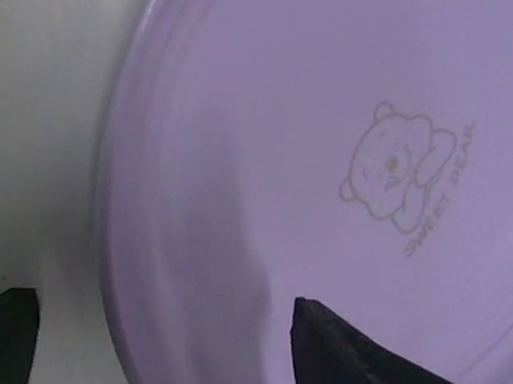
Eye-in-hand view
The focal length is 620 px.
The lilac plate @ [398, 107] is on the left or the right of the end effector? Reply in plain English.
Relative to my fingers, the lilac plate is on my right.
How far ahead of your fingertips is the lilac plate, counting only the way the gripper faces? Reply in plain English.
The forward distance from the fingertips along the approach axis to the lilac plate is 6.0 cm.
